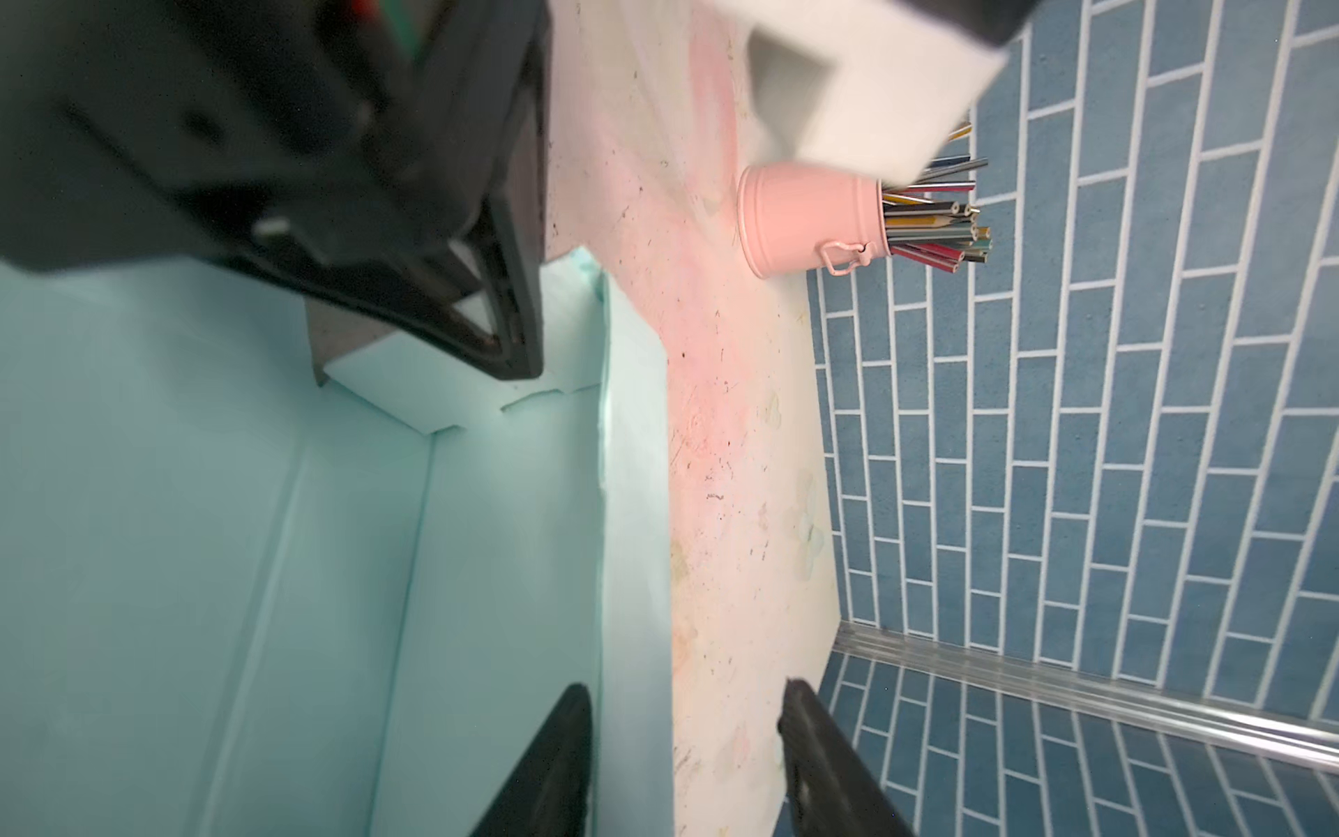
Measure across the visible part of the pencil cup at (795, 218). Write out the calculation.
Real span ≈ 11.5 cm
Edge pixels: (738, 221), (881, 216)
Span in the image = √((881 − 738)² + (221 − 216)²) = 143 px
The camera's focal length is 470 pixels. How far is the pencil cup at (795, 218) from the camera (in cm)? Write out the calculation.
Distance = focal length × real span / span in the image = 470 × 11.5 / 143 = 37.8 cm
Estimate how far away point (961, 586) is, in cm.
67.4
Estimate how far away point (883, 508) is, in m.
0.686
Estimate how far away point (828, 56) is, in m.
0.064
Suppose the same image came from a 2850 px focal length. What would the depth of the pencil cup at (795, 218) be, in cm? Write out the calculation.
Distance = focal length × real span / span in the image = 2850 × 11.5 / 143 = 229.2 cm
